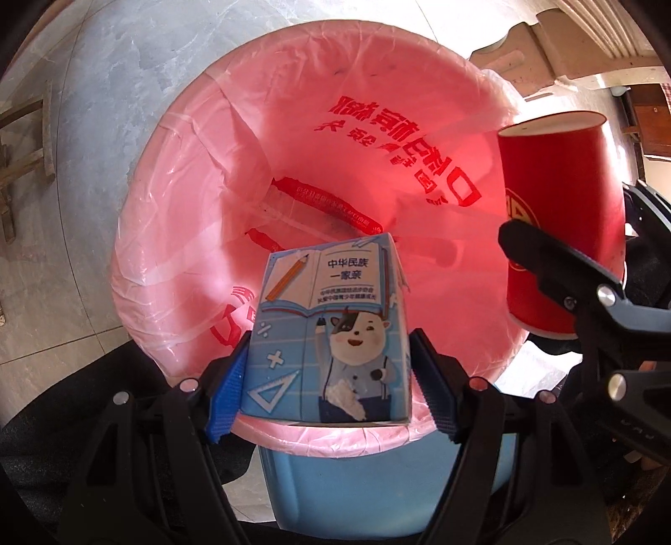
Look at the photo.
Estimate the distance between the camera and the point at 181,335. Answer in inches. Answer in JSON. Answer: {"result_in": 4.4}
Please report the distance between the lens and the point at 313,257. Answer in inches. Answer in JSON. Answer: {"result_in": 4.6}
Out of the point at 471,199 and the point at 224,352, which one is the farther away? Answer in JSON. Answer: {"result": "point at 471,199"}
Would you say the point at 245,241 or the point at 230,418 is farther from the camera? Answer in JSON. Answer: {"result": "point at 245,241"}
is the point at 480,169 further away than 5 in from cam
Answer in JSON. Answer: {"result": true}
